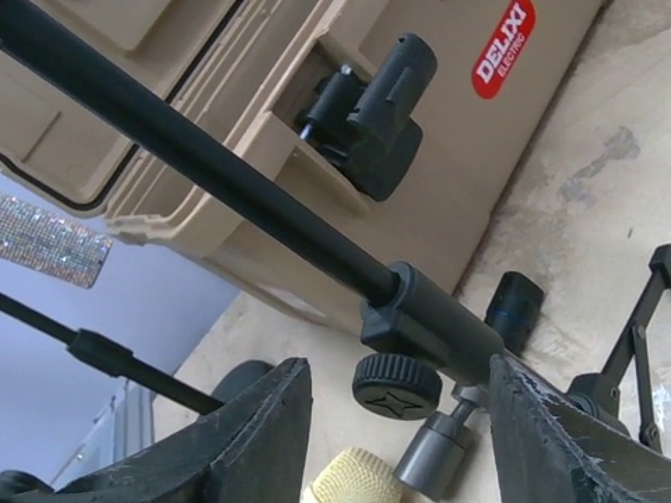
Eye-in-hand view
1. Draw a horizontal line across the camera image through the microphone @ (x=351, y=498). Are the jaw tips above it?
Yes.
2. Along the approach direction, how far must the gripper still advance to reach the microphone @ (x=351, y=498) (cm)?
5.4 cm.
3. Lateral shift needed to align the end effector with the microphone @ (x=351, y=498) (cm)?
Left by 2.3 cm.
